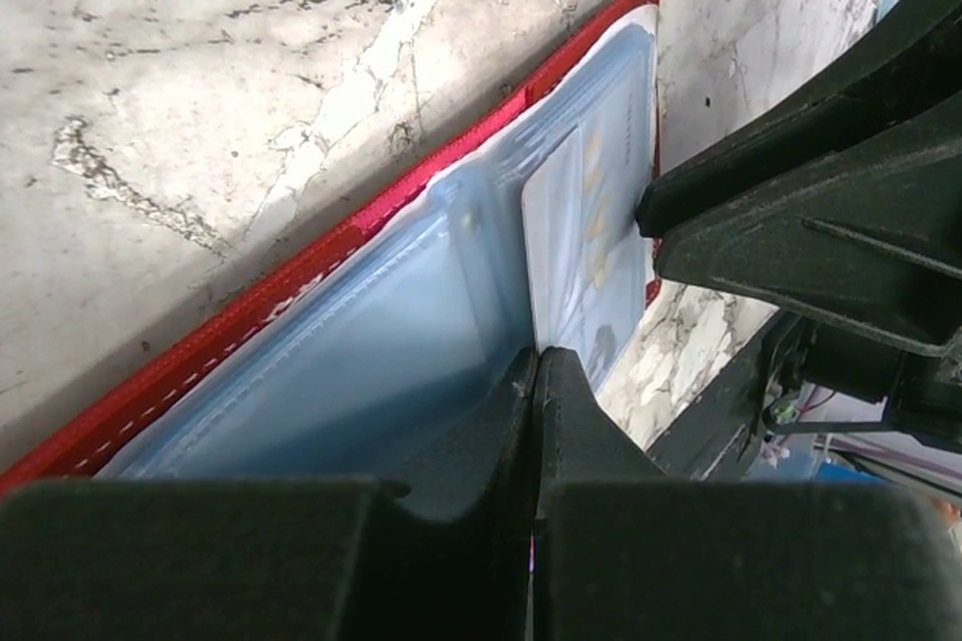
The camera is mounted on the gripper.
If I'm looking through this camera, how far away is the red card holder at (x=84, y=444)?
A) 4.2 cm
B) 8.1 cm
B
which way to nudge the arm for the red card holder at (x=84, y=444), left or right
A) right
B) left
B
